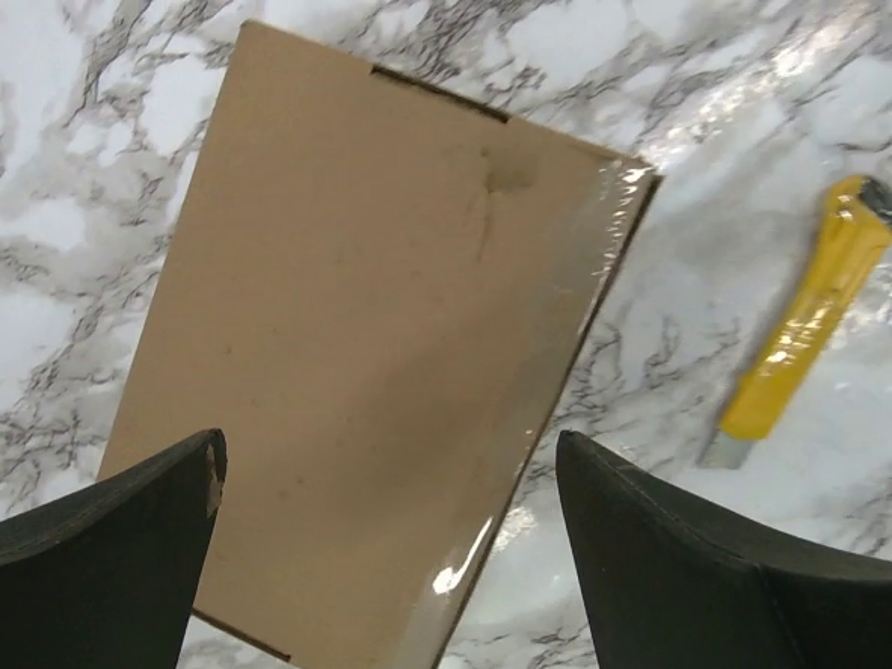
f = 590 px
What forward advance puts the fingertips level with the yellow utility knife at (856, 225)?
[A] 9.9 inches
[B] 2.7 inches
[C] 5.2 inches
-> C
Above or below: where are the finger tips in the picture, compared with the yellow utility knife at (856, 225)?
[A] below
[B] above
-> A
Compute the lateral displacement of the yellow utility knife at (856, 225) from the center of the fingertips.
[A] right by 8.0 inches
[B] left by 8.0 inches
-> A
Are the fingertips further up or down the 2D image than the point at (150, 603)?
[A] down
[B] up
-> B
